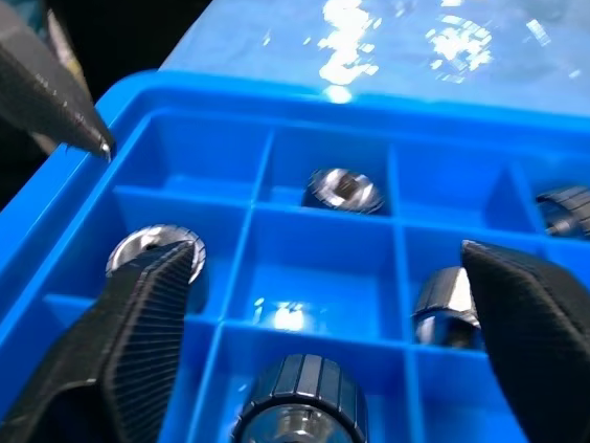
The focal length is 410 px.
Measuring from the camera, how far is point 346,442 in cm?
10.8

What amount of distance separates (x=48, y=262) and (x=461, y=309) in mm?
125

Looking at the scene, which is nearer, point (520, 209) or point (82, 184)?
point (82, 184)

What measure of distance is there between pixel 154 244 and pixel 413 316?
0.093m

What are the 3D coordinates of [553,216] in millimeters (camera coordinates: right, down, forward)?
(100, -2, 162)

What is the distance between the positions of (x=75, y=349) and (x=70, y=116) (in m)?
0.051

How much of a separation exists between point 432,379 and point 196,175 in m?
0.125

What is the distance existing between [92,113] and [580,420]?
105mm

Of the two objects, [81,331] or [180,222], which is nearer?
[81,331]

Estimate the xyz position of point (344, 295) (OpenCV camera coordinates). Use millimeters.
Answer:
(19, 29, 161)

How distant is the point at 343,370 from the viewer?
0.123 m

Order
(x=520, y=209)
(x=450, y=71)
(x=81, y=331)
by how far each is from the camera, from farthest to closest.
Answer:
(x=450, y=71) > (x=520, y=209) > (x=81, y=331)

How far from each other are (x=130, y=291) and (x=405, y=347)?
0.264 ft

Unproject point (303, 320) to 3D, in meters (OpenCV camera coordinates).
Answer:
(0.003, 0.037, 0.155)

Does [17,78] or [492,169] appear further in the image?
[492,169]

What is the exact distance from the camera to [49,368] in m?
0.060

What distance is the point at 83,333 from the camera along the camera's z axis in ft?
0.209

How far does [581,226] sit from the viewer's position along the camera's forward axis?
6.21 inches

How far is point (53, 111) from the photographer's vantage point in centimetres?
8.7

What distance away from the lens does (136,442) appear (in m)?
0.066

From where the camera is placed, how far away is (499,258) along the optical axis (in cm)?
8.7

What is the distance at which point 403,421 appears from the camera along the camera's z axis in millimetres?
115

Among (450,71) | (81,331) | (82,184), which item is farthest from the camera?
(450,71)
